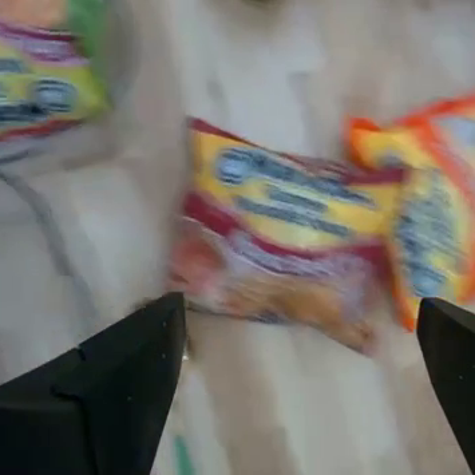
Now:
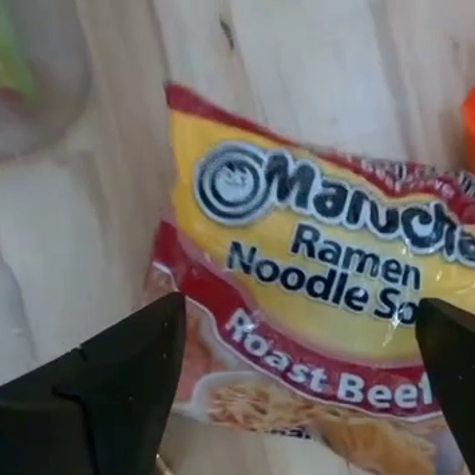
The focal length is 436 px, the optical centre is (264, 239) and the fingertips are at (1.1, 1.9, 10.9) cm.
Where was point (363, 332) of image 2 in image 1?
[302, 235]
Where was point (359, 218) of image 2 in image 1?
[298, 182]
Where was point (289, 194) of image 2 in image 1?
[263, 171]
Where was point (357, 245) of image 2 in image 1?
[297, 193]
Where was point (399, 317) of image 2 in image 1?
[319, 227]
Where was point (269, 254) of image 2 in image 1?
[255, 200]
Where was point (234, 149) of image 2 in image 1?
[233, 150]
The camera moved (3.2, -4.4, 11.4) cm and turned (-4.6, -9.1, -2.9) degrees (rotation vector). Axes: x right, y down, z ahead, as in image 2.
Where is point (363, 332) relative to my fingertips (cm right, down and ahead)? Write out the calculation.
In image 1: (302, 235)
Lens distortion: small
Without the rotation = (302, 235) rotated by (4.6, 9.1, 2.9) degrees = (375, 203)
Parallax in y = 203 − 332 = -129 px
Pixels from centre = 203 − 239 = -36 px
Depth = (focal length × move down − pixels from centre × move ahead) / parallax = (436 × (-4.4) − (-36) × 11.4) / (-129) = (-1918.4 − (-410.4)) / (-129) = -1508 / (-129) = 11.7 cm
Right of the camera = (x − centre x) × depth / focal length = (363 − 264) × 11.7 / 436 = 2.7 cm
Down from the camera = (y − centre y) × depth / focal length = (332 − 239) × 11.7 / 436 = 2.5 cm
Offset = (right, down, depth) − fingertips = (2.7, 2.5, 11.7) − (1.1, 1.9, 10.9) = (1.6, 0.6, 0.8) cm
If I closed now, would that point be between the fingertips? maybe
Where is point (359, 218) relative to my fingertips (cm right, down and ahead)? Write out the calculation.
In image 1: (298, 182)
Lens distortion: small
Without the rotation = (298, 182) rotated by (4.6, 9.1, 2.9) degrees = (374, 148)
Parallax in y = 148 − 218 = -70 px
Pixels from centre = 148 − 239 = -91 px
Depth = (focal length × move down − pixels from centre × move ahead) / parallax = (436 × (-4.4) − (-91) × 11.4) / (-70) = (-1918.4 − (-1037.4)) / (-70) = -881 / (-70) = 12.6 cm
Right of the camera = (x − centre x) × depth / focal length = (359 − 264) × 12.6 / 436 = 2.7 cm
Down from the camera = (y − centre y) × depth / focal length = (218 − 239) × 12.6 / 436 = -0.6 cm
Offset = (right, down, depth) − fingertips = (2.7, -0.6, 12.6) − (1.1, 1.9, 10.9) = (1.6, -2.5, 1.7) cm
If I closed now, would that point be between the fingertips? no
